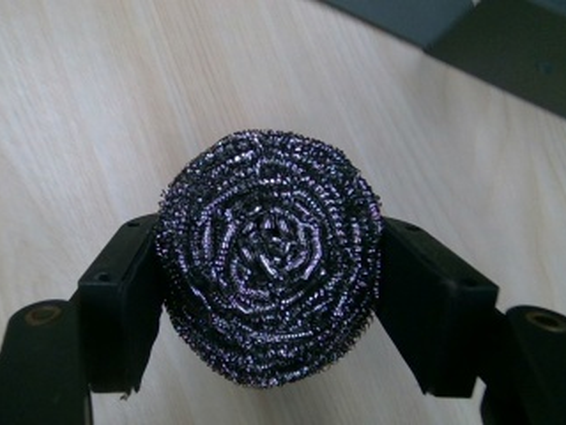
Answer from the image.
Give your best guess for how wide the round steel-wool scouring ball at 269,225 is. In metres, please.
0.046
